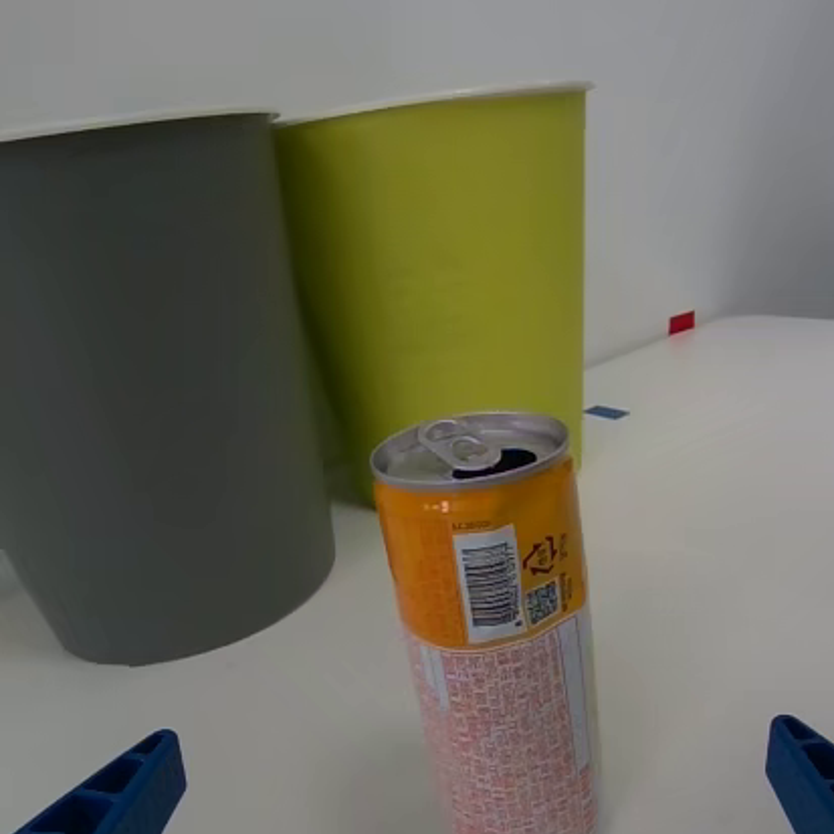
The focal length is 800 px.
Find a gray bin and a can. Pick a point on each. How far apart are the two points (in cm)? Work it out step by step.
Gray bin: at (152, 386), depth ≈ 32.8 cm
Can: at (503, 647), depth ≈ 20.0 cm
Offset in the image plane ≈ 16.7 cm
Depth offset = 32.8 - 20.0 = 12.8 cm
Distance = √(offset in the image plane² + depth offset²) = √(16.7² + 12.8²) = 21.0 cm
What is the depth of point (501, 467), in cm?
19.8
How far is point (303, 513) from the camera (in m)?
0.41
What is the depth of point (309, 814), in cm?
27.4
